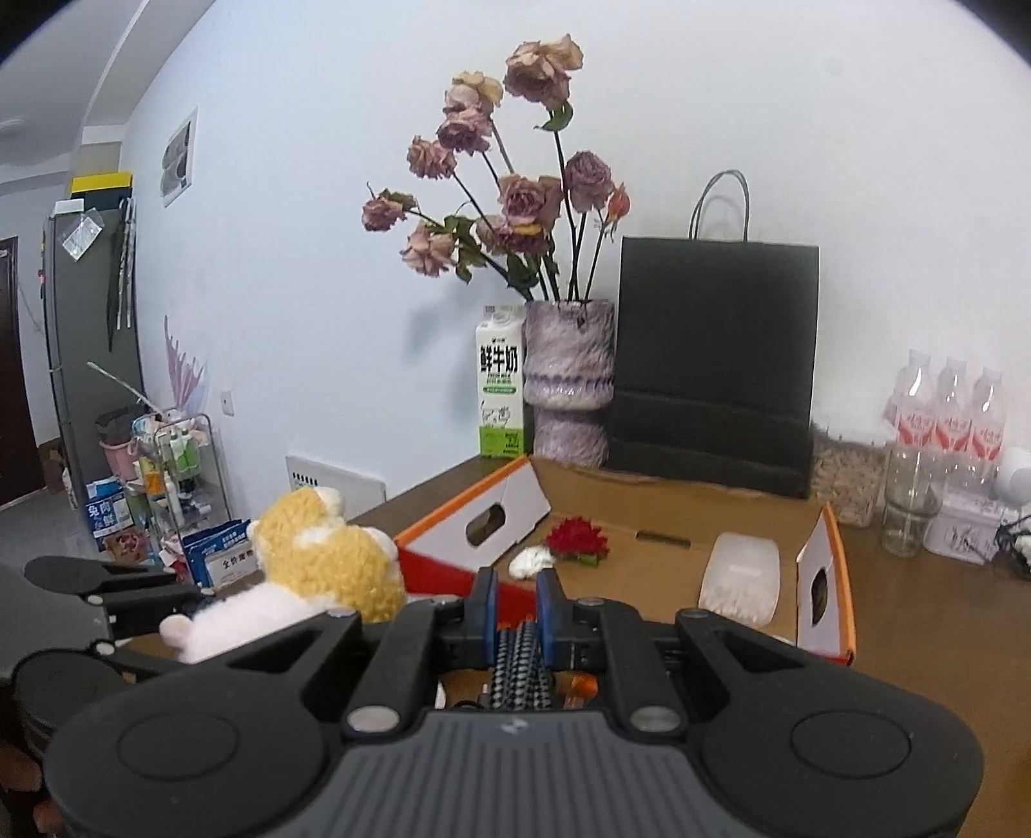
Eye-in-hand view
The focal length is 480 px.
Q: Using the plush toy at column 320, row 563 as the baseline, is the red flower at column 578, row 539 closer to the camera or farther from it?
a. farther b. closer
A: a
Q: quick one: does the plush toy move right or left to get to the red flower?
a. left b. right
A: b
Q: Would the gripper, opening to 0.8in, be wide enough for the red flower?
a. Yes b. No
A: b
